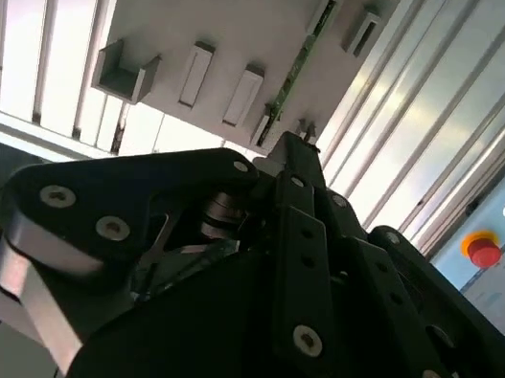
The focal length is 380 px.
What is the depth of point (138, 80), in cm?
30.1
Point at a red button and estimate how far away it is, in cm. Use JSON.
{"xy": [484, 253], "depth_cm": 36.9}
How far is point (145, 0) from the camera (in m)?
0.304
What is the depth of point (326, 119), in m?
0.353
